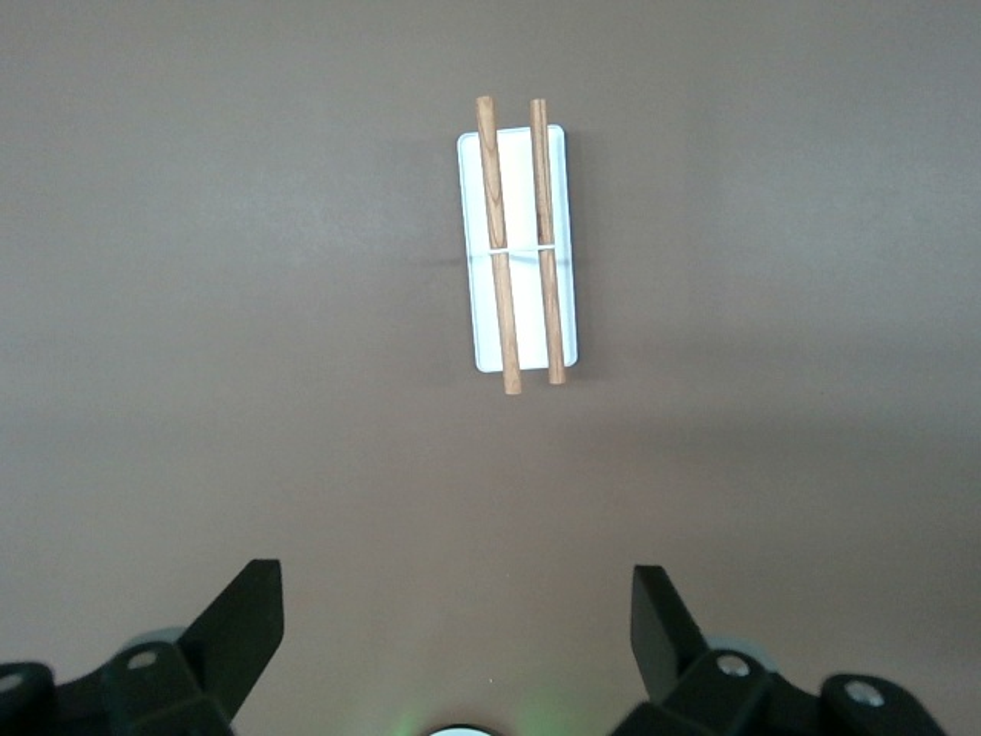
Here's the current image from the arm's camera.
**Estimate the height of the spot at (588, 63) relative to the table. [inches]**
0.0 in.

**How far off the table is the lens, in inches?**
24.6 in.

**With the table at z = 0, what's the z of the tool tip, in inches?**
18.7 in.

